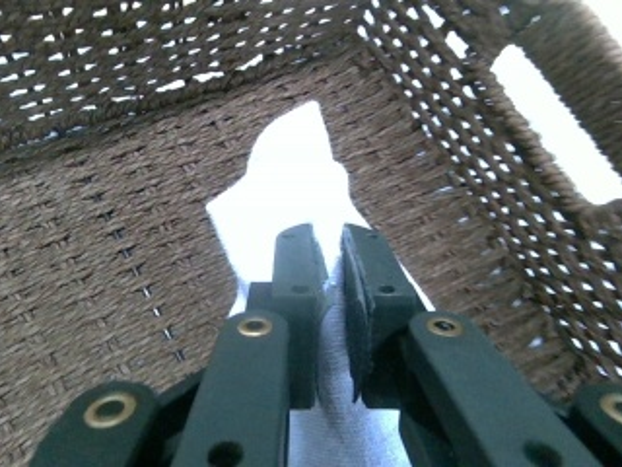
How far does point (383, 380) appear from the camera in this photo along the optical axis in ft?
0.268

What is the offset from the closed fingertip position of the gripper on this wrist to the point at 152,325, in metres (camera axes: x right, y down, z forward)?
(-0.082, 0.038, 0.091)

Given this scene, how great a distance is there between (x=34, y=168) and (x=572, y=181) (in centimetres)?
26.6

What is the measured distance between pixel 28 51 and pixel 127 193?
0.254 ft

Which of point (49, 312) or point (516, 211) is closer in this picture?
point (49, 312)

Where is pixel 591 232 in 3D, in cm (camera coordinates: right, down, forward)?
(12.6, 0.0, 19.7)

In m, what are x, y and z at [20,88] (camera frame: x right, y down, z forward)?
(-0.133, -0.066, 0.184)

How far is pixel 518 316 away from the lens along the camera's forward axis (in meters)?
0.246

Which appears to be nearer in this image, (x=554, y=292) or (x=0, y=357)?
(x=0, y=357)

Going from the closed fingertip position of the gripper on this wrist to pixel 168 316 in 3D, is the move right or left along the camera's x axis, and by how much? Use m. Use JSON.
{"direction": "left", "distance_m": 0.075}

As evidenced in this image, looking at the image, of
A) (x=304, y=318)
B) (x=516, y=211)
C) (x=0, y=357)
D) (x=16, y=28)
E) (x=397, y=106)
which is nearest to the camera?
(x=304, y=318)

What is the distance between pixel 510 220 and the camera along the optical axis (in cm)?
23.9

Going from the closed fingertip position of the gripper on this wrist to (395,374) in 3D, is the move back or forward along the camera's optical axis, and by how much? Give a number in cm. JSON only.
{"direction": "back", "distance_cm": 3.2}

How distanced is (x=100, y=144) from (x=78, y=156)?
1.3cm

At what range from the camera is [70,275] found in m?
0.201

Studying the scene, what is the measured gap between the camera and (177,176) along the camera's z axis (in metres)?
0.228

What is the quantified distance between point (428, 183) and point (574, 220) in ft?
0.264

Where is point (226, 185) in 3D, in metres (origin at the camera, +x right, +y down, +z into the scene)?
(-0.047, -0.026, 0.233)

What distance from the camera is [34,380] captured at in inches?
7.28

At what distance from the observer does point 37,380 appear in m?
0.185

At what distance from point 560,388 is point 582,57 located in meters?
0.172

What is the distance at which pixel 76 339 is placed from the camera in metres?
0.195

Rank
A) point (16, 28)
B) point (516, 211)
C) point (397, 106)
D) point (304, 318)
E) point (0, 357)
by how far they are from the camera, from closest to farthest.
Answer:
point (304, 318) < point (16, 28) < point (0, 357) < point (516, 211) < point (397, 106)

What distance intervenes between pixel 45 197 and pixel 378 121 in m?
0.194

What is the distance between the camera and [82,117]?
0.221 metres

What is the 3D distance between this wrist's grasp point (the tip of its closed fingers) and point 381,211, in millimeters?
141

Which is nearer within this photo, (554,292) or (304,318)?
(304,318)
